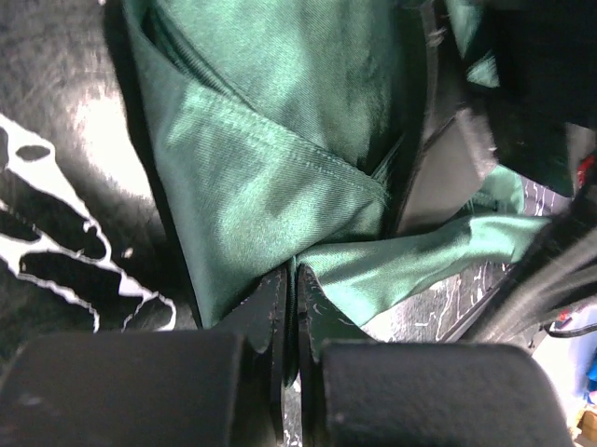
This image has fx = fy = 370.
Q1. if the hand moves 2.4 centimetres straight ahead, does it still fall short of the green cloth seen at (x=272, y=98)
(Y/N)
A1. Y

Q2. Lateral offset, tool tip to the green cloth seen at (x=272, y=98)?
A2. 0.8 centimetres to the left

